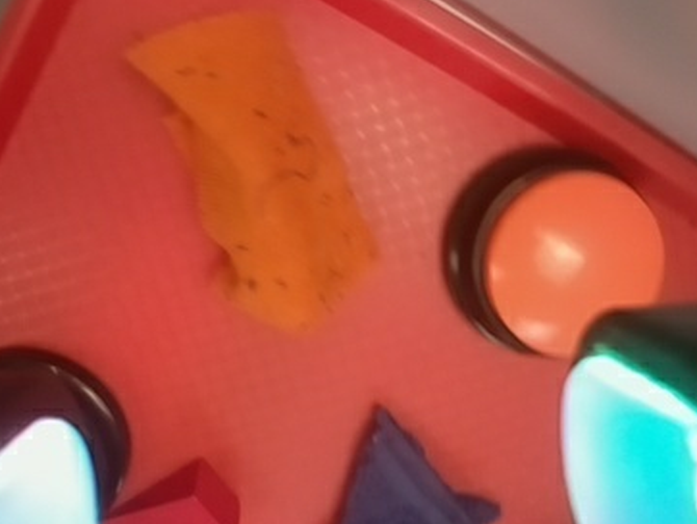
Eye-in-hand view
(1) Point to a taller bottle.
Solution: not in this picture
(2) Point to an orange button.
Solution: (570, 261)
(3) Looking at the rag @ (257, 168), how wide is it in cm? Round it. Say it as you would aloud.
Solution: five centimetres
